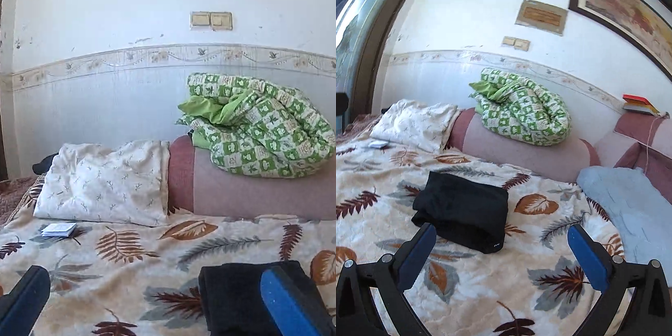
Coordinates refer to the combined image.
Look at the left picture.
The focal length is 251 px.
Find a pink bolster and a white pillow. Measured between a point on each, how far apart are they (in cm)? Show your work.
Pink bolster: pixel (259, 193), depth ~ 70.7 cm
White pillow: pixel (108, 184), depth ~ 68.3 cm
Gap in the image plane ~ 44.0 cm
Depth gap = 70.7 - 68.3 = 2.4 cm
Straight-line distance = sqrt(gap in the image plane**2 + depth gap**2) = sqrt(44.0**2 + 2.4**2) = 44.1 cm
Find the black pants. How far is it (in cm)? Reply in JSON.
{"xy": [238, 307], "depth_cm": 30.1}
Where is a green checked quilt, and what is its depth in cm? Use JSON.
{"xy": [259, 132], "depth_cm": 65.7}
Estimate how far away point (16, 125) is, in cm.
114.2
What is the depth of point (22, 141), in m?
1.17
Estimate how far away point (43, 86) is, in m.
1.04
